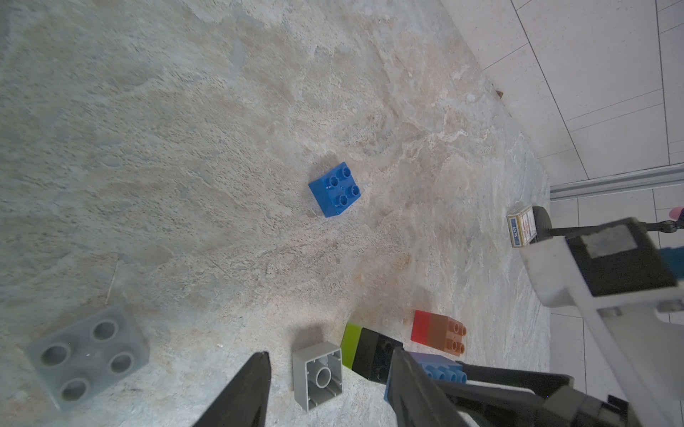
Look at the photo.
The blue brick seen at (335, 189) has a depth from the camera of 8 in.
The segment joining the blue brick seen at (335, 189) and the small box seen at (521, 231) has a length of 17 in.
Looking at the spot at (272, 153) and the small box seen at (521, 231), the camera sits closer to the spot at (272, 153).
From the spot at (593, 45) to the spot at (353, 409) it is 24 in.
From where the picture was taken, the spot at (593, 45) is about 15 in away.
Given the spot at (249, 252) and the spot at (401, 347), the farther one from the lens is the spot at (401, 347).
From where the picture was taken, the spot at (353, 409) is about 8 in away.
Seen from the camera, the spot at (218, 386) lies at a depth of 6 in.
